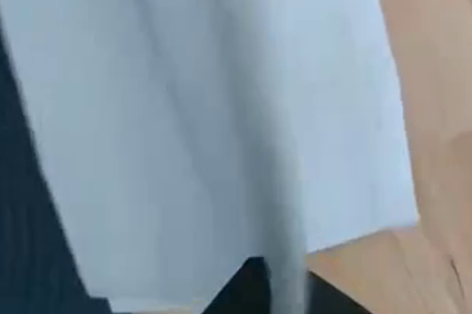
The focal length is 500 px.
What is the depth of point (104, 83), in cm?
16.7
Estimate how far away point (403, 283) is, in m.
0.196
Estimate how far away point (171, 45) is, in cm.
16.9
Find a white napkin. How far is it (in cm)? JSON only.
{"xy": [171, 16], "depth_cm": 16.7}
